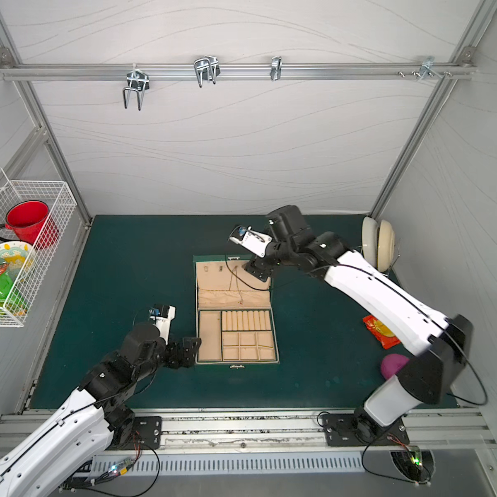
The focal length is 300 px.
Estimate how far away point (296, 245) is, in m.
0.586
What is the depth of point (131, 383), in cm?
58.9
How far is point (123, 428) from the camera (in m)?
0.653
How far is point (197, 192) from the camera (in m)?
1.190
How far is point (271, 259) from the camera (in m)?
0.665
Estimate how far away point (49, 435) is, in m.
0.487
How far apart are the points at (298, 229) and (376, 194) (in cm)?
78.0
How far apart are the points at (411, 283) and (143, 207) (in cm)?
104.6
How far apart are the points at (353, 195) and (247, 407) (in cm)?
86.9
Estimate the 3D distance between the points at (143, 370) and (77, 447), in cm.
17.4
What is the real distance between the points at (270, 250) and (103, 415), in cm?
45.4
